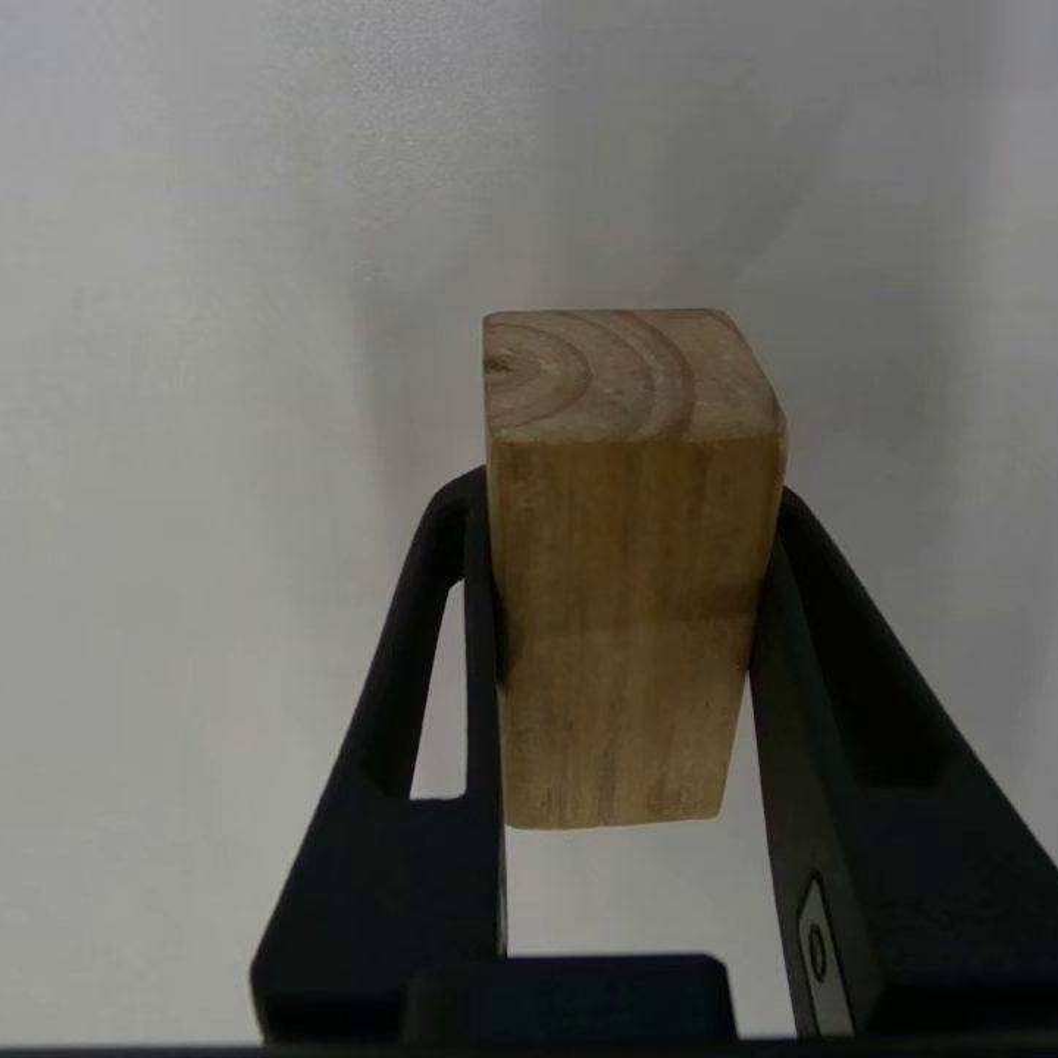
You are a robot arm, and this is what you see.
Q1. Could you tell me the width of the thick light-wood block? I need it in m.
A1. 0.029 meters

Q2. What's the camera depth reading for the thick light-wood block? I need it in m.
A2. 0.101 meters

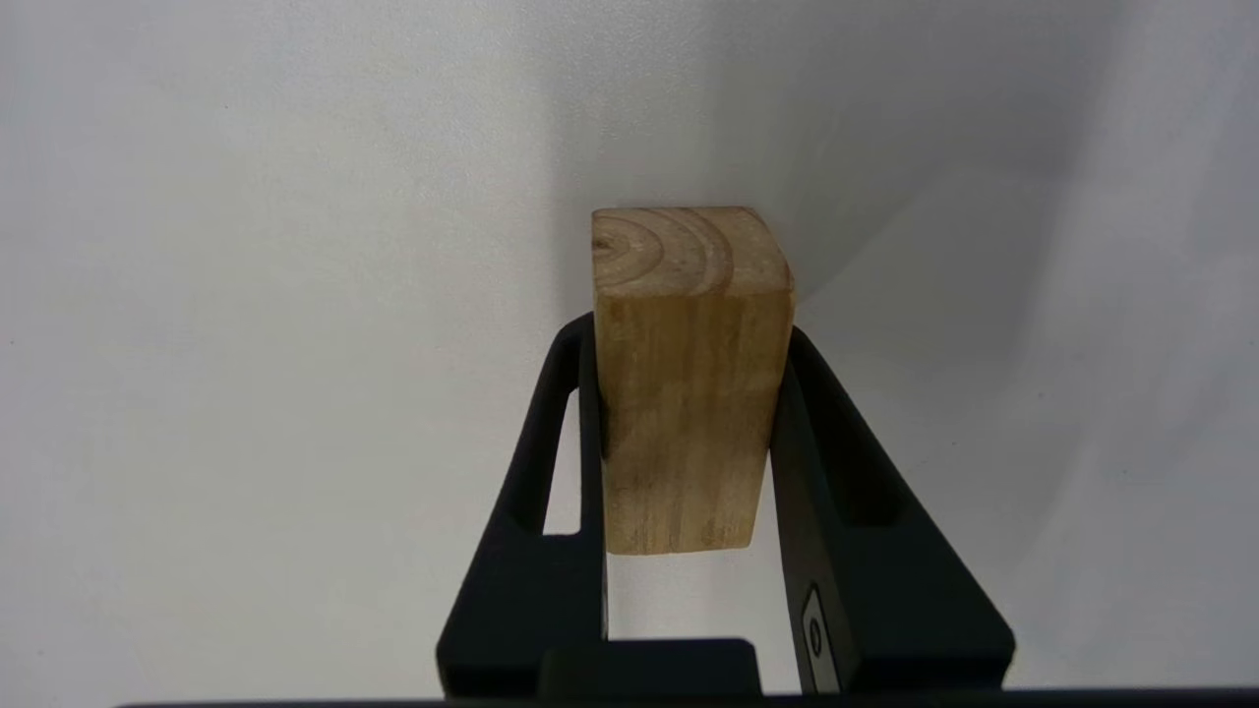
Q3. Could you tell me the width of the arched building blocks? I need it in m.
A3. 0.028 meters

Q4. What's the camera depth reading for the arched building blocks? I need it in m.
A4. 0.096 meters

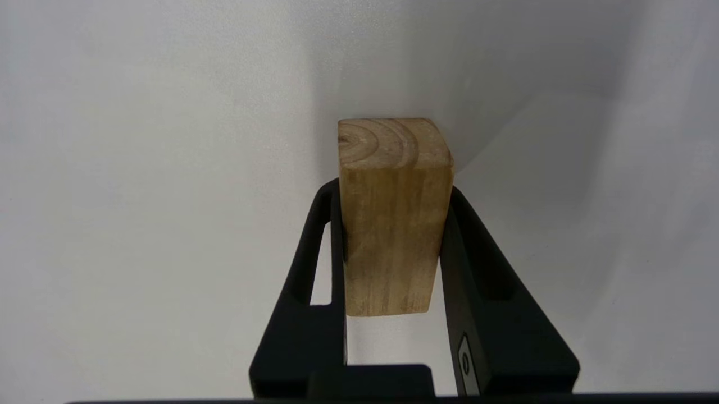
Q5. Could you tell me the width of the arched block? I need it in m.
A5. 0.026 meters

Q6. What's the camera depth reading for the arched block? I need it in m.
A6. 0.091 meters

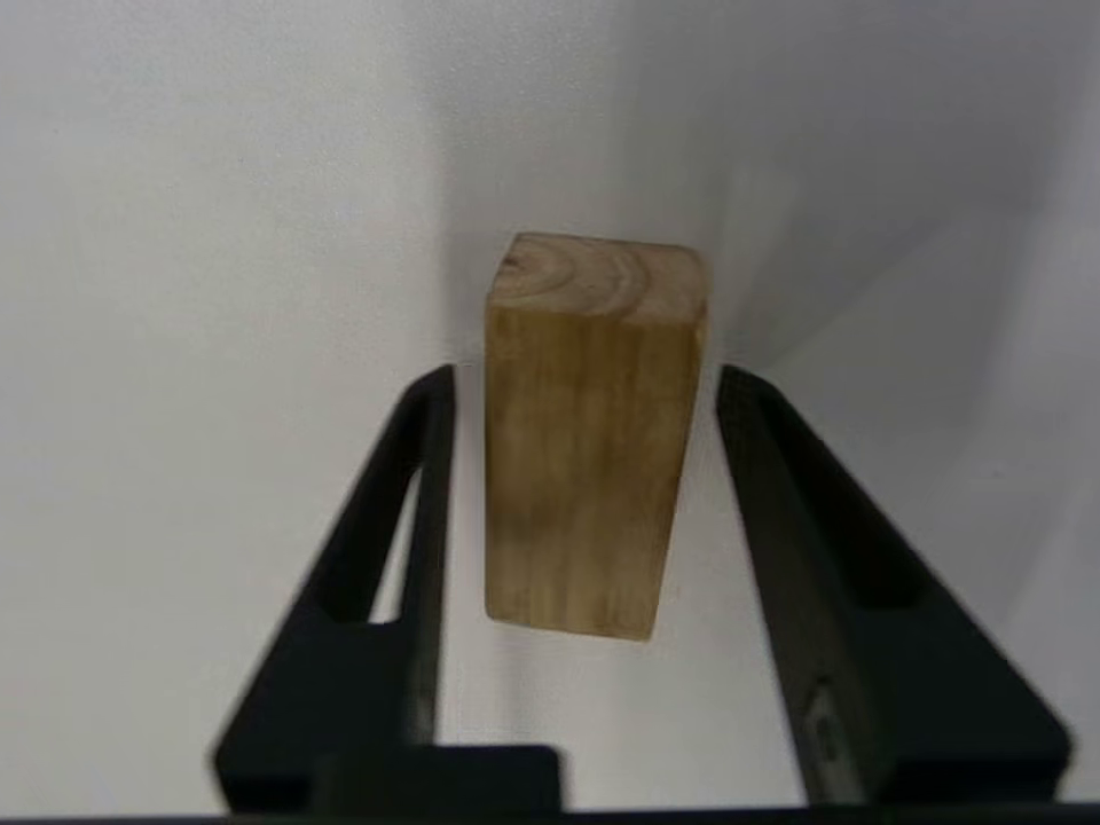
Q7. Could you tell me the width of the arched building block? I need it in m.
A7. 0.031 meters

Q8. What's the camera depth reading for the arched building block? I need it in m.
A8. 0.114 meters

